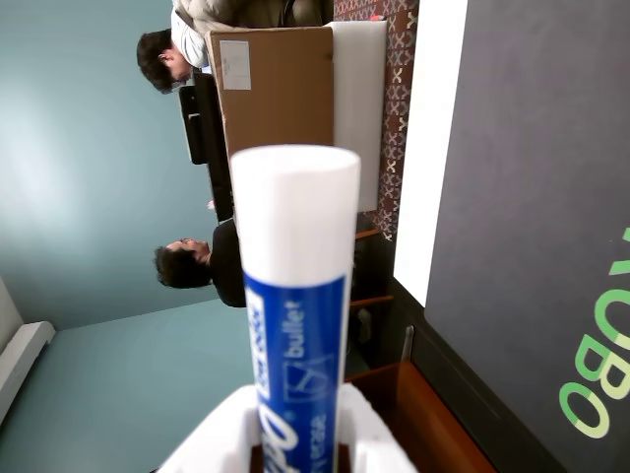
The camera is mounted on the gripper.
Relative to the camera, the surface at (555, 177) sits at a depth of 24 cm.
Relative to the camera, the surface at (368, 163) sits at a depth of 72 cm.
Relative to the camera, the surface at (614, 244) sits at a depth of 21 cm.
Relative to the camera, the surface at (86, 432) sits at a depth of 201 cm.
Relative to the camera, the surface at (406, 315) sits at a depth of 177 cm.
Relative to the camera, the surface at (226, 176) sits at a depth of 75 cm.
